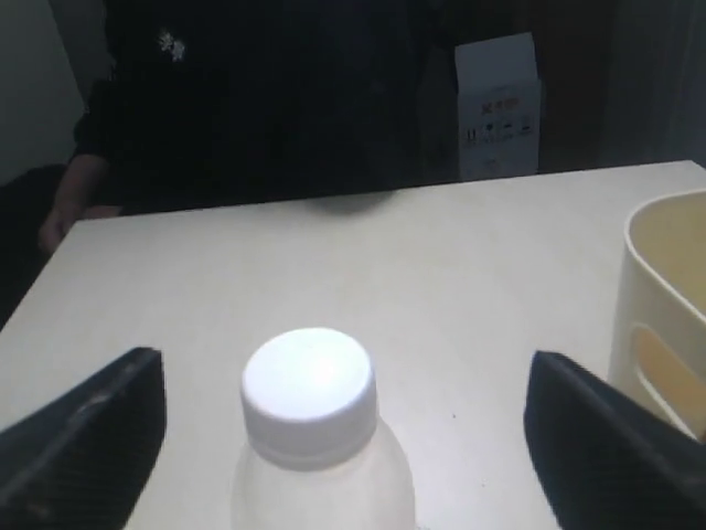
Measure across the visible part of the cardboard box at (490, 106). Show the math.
Real span ~ 21.3 cm
Opposite edges: (458, 108), (541, 105)
Span in the image = sqrt((541 - 458)**2 + (108 - 105)**2) = 83 px
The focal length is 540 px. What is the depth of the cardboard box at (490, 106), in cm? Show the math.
Distance = focal length * real span / span in the image = 540 * 21.3 / 83 = 138.6 cm
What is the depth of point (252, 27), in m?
0.584
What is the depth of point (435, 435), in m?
0.330
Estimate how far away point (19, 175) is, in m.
0.963
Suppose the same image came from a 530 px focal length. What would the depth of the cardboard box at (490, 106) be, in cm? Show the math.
Distance = focal length * real span / span in the image = 530 * 21.3 / 83 = 136.0 cm
